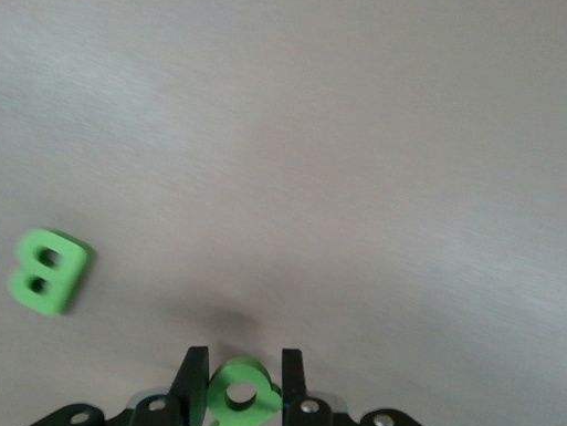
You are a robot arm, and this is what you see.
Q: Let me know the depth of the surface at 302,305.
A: Approx. 7.0 in
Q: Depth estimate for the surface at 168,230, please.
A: Approx. 6.9 in
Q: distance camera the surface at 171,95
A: Approx. 6.8 in
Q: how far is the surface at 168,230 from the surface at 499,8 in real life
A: Approx. 6.5 in
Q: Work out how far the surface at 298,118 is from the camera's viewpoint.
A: Approx. 7.0 in
